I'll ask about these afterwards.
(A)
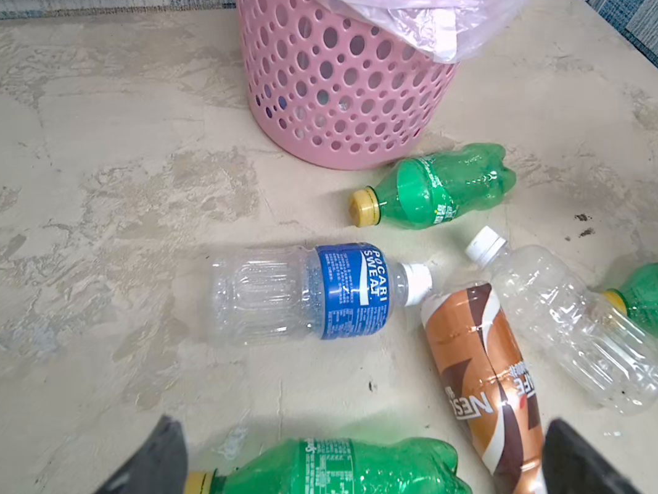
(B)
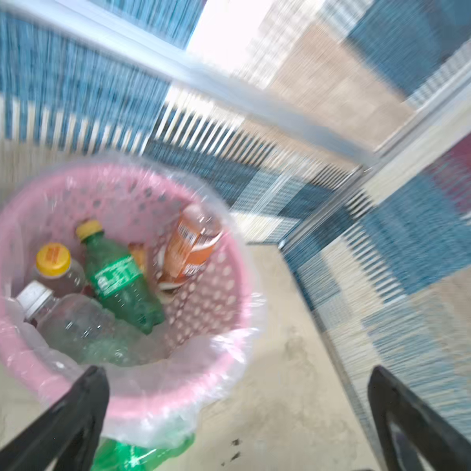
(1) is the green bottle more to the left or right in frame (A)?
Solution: right
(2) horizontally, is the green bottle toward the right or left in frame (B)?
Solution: left
